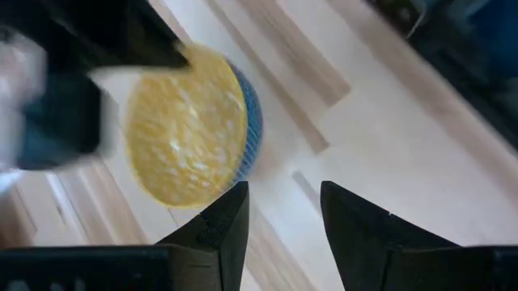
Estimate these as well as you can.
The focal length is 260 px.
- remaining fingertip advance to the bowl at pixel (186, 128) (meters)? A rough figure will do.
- 0.12 m.
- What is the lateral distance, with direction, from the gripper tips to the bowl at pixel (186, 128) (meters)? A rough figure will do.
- Left: 0.08 m.
